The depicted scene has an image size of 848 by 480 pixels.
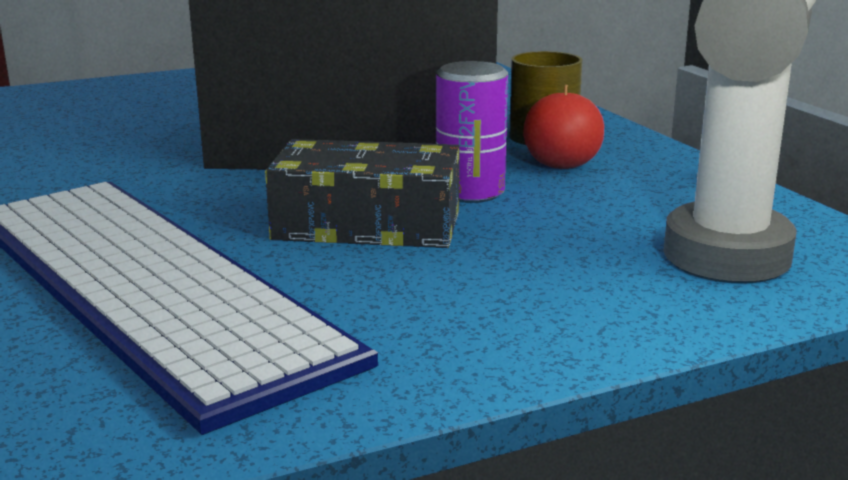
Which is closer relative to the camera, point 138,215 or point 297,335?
point 297,335

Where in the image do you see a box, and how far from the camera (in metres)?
(364, 193), 0.862 metres

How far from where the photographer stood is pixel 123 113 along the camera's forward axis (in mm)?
1263

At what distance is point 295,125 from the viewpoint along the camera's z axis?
3.421 ft

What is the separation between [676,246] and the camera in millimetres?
823

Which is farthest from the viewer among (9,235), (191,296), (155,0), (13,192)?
(155,0)

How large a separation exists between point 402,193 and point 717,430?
5.399 ft

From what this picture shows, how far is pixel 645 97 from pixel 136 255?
3369mm

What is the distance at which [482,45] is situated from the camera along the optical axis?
3.279 ft

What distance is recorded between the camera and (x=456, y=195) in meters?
0.920

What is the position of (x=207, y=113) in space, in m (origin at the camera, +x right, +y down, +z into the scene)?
(-0.219, -0.128, 1.044)

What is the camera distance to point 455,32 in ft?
3.268

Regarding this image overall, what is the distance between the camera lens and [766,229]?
81.6 centimetres

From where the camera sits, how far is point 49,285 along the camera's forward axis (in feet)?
2.575

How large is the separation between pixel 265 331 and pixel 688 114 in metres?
2.601

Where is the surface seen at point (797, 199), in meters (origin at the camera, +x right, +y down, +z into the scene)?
(0.354, -0.038, 0.977)

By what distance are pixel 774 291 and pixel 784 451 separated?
1563mm

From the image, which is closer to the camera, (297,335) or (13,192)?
(297,335)
